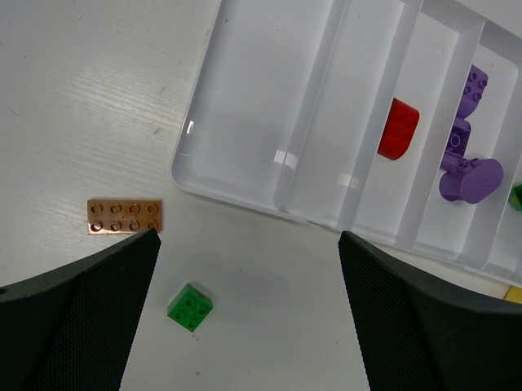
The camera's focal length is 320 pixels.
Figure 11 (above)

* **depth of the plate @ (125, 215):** 11.6 inches.
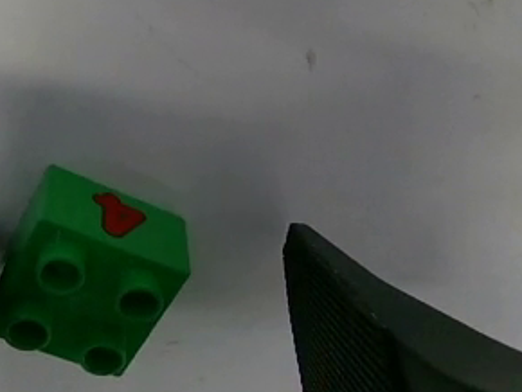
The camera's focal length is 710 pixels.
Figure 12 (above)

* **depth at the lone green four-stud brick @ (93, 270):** 5.1 inches.
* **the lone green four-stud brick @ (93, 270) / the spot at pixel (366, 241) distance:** 2.5 inches.
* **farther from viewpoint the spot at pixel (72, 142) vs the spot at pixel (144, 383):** The spot at pixel (144, 383).
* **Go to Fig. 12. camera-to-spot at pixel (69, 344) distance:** 5.4 inches.
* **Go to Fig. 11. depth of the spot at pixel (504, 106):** 15.4 inches.
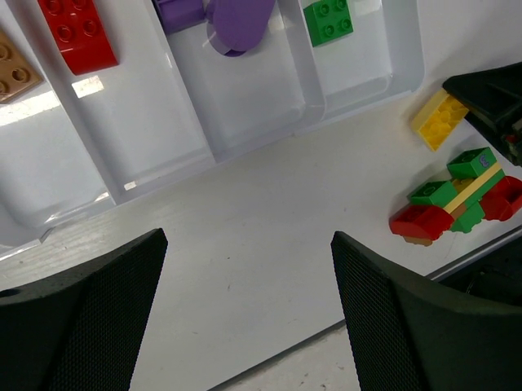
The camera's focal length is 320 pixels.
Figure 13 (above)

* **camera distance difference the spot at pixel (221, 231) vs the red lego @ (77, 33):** 3.7 inches.
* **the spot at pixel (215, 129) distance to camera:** 10.7 inches.
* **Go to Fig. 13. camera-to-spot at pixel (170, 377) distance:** 13.0 inches.
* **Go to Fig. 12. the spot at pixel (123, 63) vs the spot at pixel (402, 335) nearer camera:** The spot at pixel (402, 335).
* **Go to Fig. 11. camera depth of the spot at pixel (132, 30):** 11.3 inches.
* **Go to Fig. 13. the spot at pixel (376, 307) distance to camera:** 3.7 inches.
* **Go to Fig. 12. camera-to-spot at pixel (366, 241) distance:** 6.3 inches.
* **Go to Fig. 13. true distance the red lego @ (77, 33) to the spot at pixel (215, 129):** 4.6 inches.
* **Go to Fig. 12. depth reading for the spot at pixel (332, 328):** 4.5 inches.
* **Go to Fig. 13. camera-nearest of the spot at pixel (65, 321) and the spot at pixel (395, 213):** The spot at pixel (65, 321).
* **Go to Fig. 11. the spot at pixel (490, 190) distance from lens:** 14.1 inches.
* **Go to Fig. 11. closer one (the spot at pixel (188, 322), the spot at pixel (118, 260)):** The spot at pixel (118, 260).
